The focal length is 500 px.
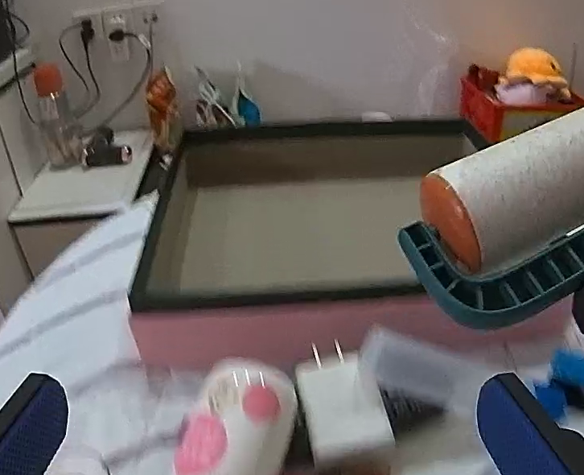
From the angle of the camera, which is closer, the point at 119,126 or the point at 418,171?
the point at 418,171

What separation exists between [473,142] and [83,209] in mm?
808

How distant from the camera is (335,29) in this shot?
114.3cm

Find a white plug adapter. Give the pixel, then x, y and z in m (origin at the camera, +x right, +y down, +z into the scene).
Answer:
(344,412), at (0.026, 0.083, 0.226)

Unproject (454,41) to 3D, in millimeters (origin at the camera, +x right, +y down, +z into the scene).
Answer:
(387, -458, 1060)

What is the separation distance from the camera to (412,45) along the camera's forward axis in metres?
1.169

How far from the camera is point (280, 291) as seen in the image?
0.263 m

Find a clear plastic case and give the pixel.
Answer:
(409, 368)

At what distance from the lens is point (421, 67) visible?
1.153m

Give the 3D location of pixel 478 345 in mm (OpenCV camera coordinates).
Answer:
(118, 68, 292)

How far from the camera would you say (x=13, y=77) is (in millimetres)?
993

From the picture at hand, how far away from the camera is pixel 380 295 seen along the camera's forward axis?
0.267 metres

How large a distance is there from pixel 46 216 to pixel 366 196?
0.792 meters

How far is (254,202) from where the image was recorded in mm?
436

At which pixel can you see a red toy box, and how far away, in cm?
(513, 116), 108.0 cm

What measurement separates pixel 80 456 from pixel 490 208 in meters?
0.233

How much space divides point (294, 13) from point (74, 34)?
556 mm

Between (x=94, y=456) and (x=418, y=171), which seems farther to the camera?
(x=418, y=171)

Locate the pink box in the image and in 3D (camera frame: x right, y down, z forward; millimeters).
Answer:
(280, 324), at (-6, 48, 271)

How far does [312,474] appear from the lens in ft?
0.743
